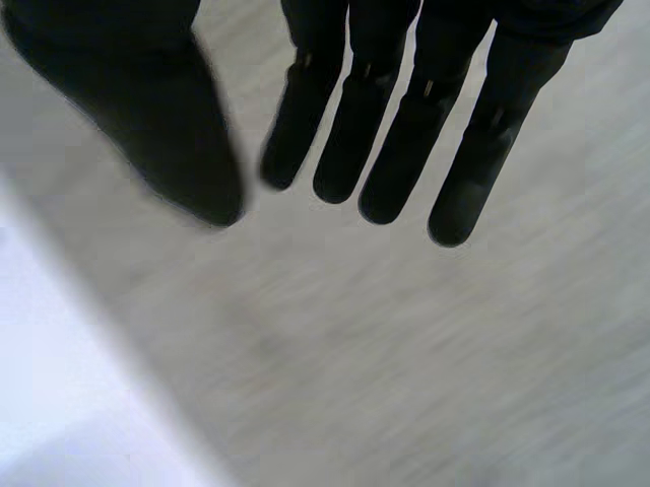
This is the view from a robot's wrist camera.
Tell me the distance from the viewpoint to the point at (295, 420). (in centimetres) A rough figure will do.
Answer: 52 cm
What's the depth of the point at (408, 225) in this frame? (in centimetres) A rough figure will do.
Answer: 54 cm
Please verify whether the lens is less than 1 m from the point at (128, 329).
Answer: yep
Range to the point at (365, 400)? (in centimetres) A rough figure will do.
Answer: 52 cm
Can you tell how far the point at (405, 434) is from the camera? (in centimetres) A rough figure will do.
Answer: 52 cm
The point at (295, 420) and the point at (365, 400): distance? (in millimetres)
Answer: 95 mm
